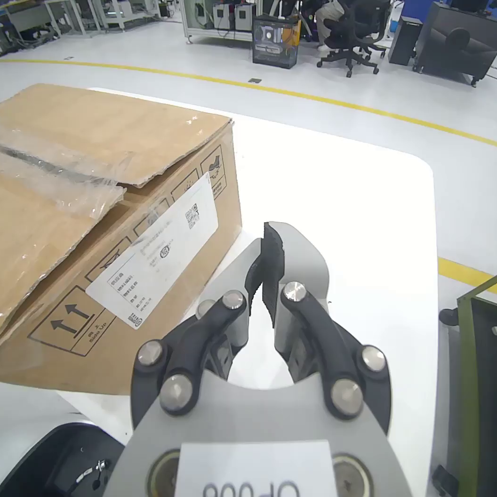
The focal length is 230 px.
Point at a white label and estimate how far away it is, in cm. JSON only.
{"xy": [134, 284], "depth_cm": 16.8}
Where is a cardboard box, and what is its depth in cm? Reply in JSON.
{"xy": [111, 220], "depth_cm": 14.4}
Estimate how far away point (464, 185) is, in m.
1.372
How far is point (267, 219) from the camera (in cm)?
35.4
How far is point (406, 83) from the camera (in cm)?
232.8
